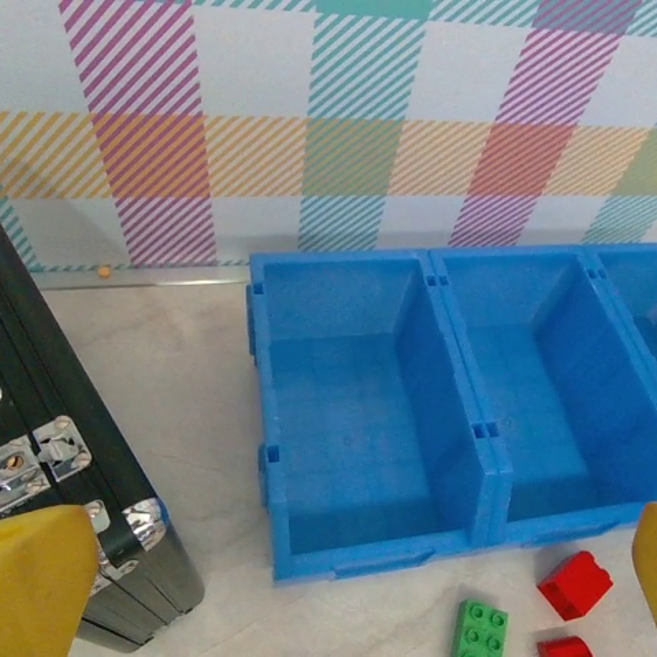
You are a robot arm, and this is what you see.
The axial distance from the jaws to the small green lego is 18.3 centimeters.
I need to move sideways to line up with the black case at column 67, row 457, and the move is 12.1 centimeters to the left.
The black case appears at a camera distance of 22.1 centimeters.
To be aimed dead at the small green lego, I should move in my camera view down.
Compared with the jaws, the small green lego is off to the right.
